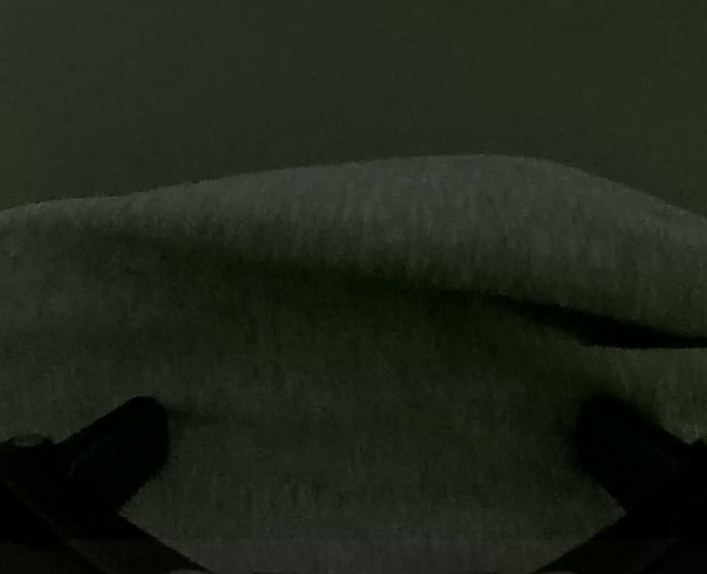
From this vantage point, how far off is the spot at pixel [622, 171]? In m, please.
Looks like 0.201 m.
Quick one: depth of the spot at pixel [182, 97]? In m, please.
Depth: 0.219 m.
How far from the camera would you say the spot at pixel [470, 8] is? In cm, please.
Roughly 23.0 cm from the viewpoint.
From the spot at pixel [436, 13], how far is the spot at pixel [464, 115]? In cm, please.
approx 5.1 cm
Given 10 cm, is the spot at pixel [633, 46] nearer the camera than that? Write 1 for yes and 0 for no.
0
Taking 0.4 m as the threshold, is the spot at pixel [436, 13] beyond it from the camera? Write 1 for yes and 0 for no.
0
